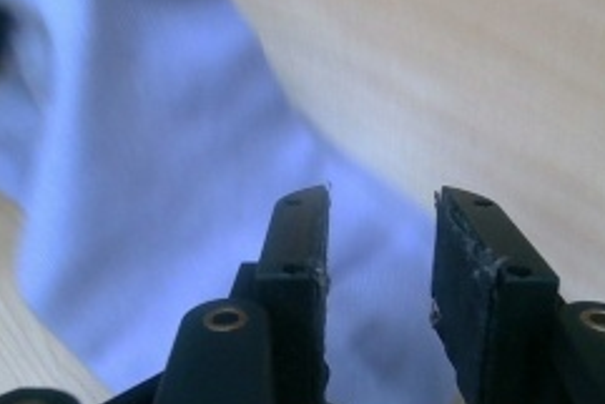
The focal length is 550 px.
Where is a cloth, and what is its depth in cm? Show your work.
Position in the image: (134, 131)
Edges: (26, 296), (300, 115)
Size in the image = √((300 - 26)² + (296 - 115)²) = 328 px
Physical size ≈ 9.6 cm
Distance from the camera = focal length × physical size / size in the image = 550 × 9.6 / 328 = 16.1 cm
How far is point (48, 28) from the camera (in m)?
0.15
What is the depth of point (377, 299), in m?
0.15
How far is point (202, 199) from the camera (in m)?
0.16
